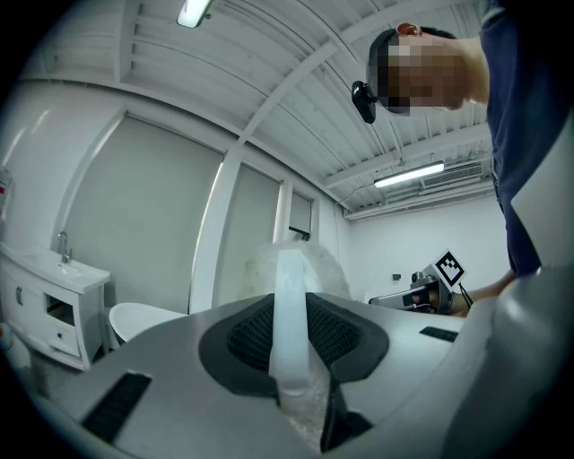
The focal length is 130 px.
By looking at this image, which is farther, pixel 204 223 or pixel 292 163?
pixel 292 163

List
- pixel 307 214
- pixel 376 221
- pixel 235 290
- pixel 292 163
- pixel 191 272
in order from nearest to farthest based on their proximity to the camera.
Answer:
pixel 191 272, pixel 235 290, pixel 292 163, pixel 307 214, pixel 376 221

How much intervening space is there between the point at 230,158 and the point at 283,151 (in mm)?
780

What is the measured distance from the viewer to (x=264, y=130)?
5.131 ft

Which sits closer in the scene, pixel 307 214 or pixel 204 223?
pixel 204 223

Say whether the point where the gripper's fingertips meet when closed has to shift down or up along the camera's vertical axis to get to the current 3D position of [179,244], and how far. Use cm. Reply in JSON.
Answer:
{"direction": "down", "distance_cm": 8.1}

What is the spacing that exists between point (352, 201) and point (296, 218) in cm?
176.5

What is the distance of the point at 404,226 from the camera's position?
99.60 inches

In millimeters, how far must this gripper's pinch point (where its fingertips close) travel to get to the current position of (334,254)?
2801

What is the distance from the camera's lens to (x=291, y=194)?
2.073 m

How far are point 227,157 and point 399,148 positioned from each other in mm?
2172

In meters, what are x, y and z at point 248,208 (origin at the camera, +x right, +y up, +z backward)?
(-0.519, 0.295, -1.739)

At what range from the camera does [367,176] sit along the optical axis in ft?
7.354

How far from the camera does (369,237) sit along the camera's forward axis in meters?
3.034

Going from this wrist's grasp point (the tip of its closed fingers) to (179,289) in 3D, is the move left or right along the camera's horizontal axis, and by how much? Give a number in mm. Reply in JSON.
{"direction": "left", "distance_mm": 1079}

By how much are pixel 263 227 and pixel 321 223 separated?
3.862ft

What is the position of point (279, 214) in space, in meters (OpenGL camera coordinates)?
(-0.131, 0.239, -1.997)

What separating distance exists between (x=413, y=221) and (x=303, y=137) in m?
2.896

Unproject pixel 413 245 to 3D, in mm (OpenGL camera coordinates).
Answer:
(2706, -312, -2304)

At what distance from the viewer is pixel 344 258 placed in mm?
3003

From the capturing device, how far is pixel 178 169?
116.1cm

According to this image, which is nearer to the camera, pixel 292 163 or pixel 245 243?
pixel 245 243

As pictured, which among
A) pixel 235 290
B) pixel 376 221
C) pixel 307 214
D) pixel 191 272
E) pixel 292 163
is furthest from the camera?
pixel 376 221

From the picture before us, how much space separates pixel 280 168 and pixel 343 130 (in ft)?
3.399

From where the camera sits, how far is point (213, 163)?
4.784ft

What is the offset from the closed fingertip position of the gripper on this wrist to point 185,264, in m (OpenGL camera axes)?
(-1.039, -0.281, -1.042)

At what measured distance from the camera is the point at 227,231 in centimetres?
151.1
